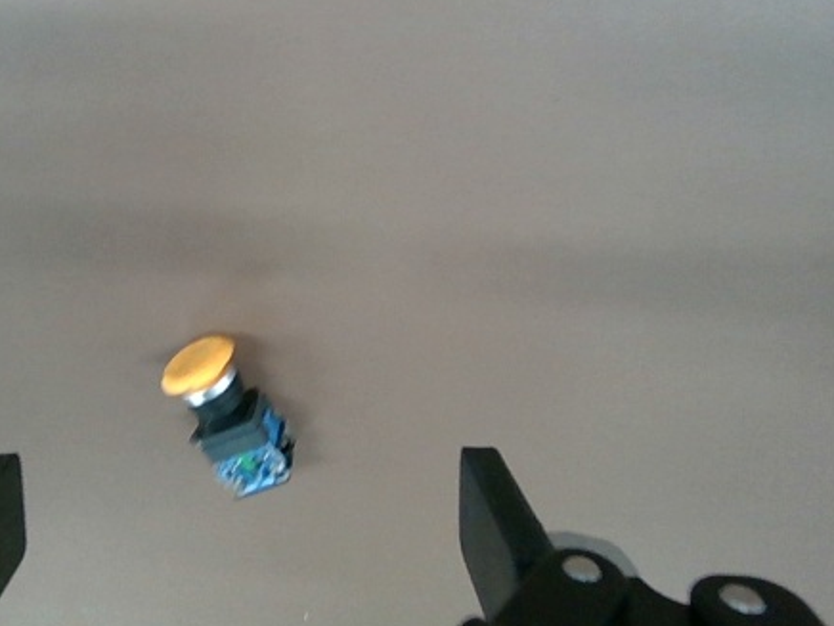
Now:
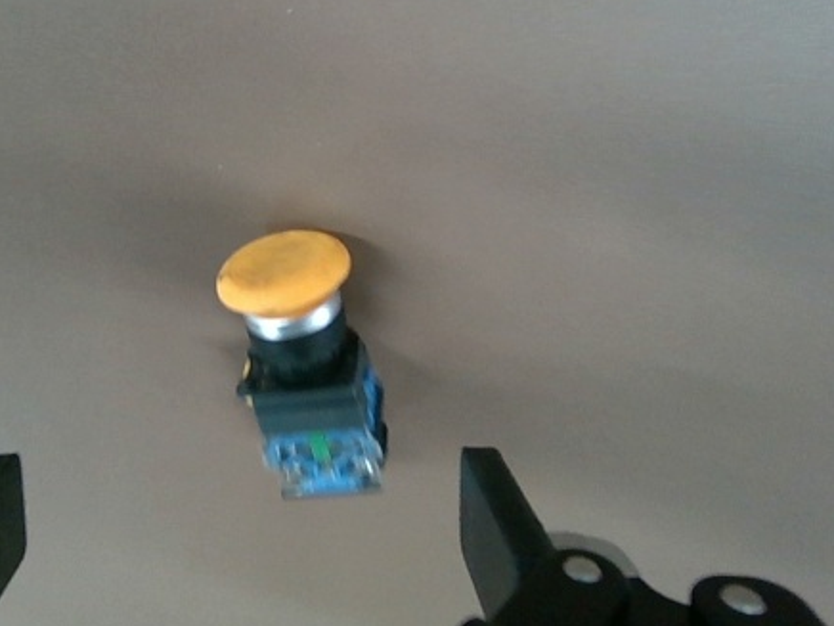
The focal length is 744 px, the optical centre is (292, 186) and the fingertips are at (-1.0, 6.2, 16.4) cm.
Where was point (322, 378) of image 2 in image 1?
[235, 420]
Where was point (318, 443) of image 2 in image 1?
[247, 460]
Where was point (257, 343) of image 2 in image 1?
[194, 411]
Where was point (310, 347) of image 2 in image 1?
[222, 402]
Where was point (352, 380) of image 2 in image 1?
[253, 416]
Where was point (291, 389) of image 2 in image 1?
[219, 431]
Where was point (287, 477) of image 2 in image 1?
[234, 486]
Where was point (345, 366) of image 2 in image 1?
[248, 410]
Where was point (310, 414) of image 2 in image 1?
[233, 443]
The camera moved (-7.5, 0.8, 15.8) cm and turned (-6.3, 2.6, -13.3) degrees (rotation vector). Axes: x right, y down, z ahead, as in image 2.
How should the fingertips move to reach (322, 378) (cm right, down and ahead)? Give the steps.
Match in image 1: (235, 420)
Lens distortion: small
Without the rotation = (235, 420) rotated by (6.3, -2.6, 13.3) degrees = (161, 312)
Shift in x = 161 - 322 = -161 px
Pixels from centre = 161 - 292 = -131 px
Depth = (focal length * move right - pixels from centre * move ahead) / shift = (744 * (-7.5) - (-131) * 15.8) / (-161) = (-5580 - (-2069.8)) / (-161) = -3510.2 / (-161) = 21.8 cm
Right of the camera = (x - centre x) * depth / focal length = (322 - 292) * 21.8 / 744 = 0.9 cm
Down from the camera = (y - centre y) * depth / focal length = (378 - 186) * 21.8 / 744 = 5.6 cm
From the fingertips = (right, down, depth) - fingertips = (0.9, 5.6, 21.8) - (-1.0, 6.2, 16.4) = (1.9, -0.6, 5.4) cm
Is that point where the fingertips would close? no
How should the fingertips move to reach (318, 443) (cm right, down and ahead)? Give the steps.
Match in image 1: (247, 460)
Lens distortion: small
Without the rotation = (247, 460) rotated by (6.3, -2.6, 13.3) degrees = (164, 351)
Shift in x = 164 - 318 = -154 px
Pixels from centre = 164 - 292 = -128 px
Depth = (focal length * move right - pixels from centre * move ahead) / shift = (744 * (-7.5) - (-128) * 15.8) / (-154) = (-5580 - (-2022.4)) / (-154) = -3557.6 / (-154) = 23.1 cm
Right of the camera = (x - centre x) * depth / focal length = (318 - 292) * 23.1 / 744 = 0.8 cm
Down from the camera = (y - centre y) * depth / focal length = (443 - 186) * 23.1 / 744 = 8.0 cm
From the fingertips = (right, down, depth) - fingertips = (0.8, 8.0, 23.1) - (-1.0, 6.2, 16.4) = (1.8, 1.8, 6.7) cm
Is that point where the fingertips would close? no
